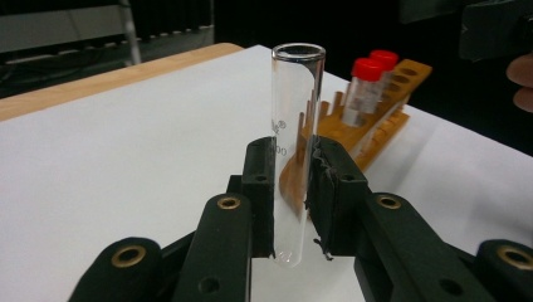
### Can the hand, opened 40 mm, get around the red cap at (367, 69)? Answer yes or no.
yes

